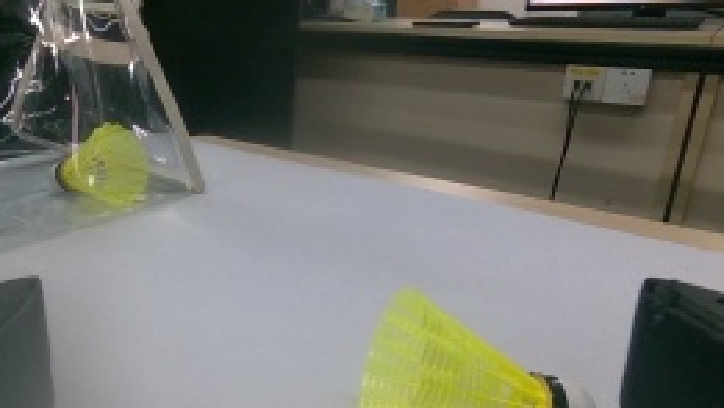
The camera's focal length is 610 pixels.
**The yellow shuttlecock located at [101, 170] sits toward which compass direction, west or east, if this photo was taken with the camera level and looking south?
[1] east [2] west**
[1]

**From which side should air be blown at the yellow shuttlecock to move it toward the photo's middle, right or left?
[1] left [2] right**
[1]

